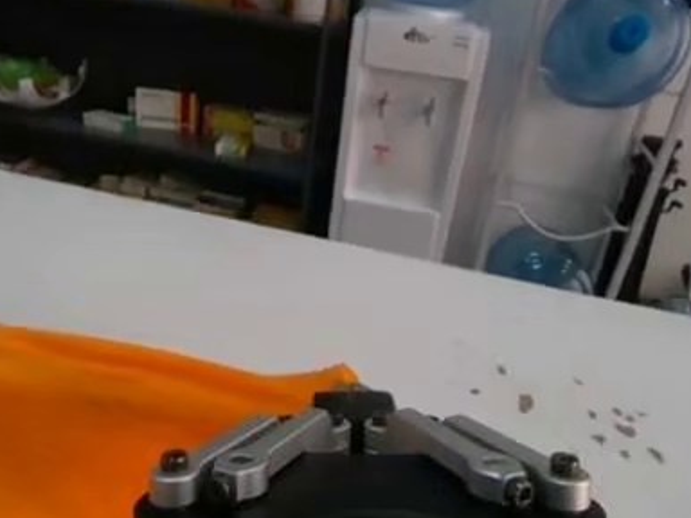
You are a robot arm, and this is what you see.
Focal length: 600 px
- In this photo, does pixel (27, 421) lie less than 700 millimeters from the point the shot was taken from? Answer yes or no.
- yes
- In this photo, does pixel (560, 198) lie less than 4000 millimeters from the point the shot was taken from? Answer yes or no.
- yes
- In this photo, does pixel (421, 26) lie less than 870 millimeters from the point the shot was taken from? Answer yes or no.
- no
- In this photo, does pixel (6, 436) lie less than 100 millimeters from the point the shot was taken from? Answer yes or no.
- no
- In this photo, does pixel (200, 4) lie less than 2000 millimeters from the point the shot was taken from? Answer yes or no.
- yes
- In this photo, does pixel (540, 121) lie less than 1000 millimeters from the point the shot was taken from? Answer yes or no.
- no
